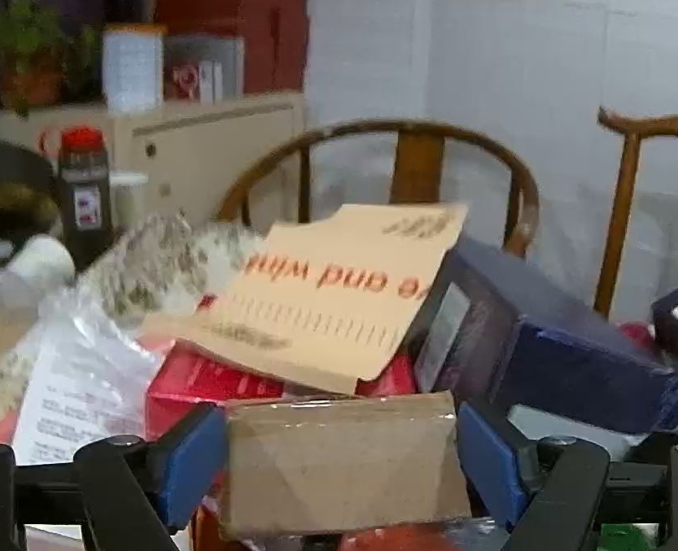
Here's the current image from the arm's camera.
Query: Please tell me the depth of the surface at (x=195, y=81) as seen from the camera. Tell me briefly.
Result: Approximately 120.1 cm.
Query: So how far away from us is the surface at (x=413, y=405) in this picture? Tell me briefly.
Result: 13.9 cm from the camera.
Query: How far does the surface at (x=378, y=330) lie from the point of view of this shot? Tell me briefly.
Result: The depth is 21.4 cm.
Query: Which of the surface at (x=389, y=59) and the surface at (x=129, y=85) is at the front, depth-wise? Tell me briefly.
Result: The surface at (x=129, y=85) is closer to the camera.
Query: In terms of distance to the camera, which is greater: the surface at (x=94, y=139) or the surface at (x=486, y=5)? Tell me briefly.
Result: The surface at (x=486, y=5) is more distant.
